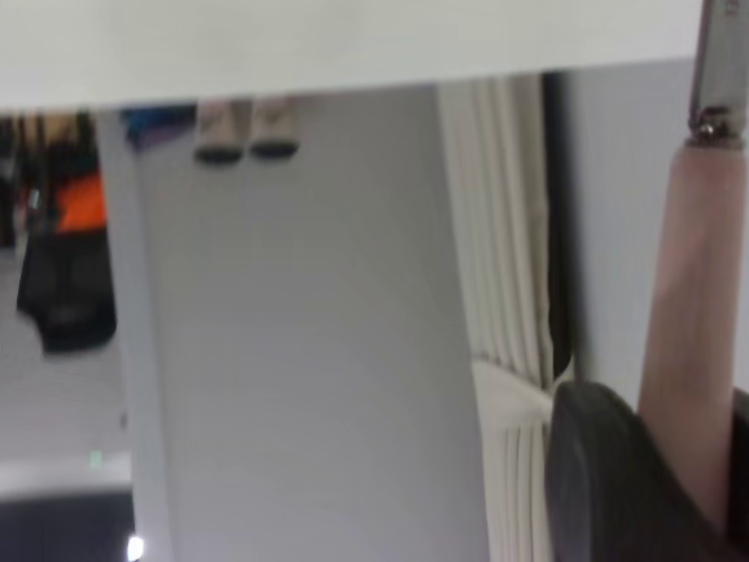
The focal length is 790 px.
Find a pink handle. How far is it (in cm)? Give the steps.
Location: (715, 215)
Opposite edges: (681, 485), (701, 149)
Size in pixels = √((701 - 681)² + (485 - 149)²) = 337 px
True size ≈ 4.3 cm
Distance from the camera = focal length · true size / size in pixels = 790 · 4.3 / 337 = 10.1 cm
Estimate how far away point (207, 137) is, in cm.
149.0
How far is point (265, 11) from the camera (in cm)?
40.9
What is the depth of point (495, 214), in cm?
127.7
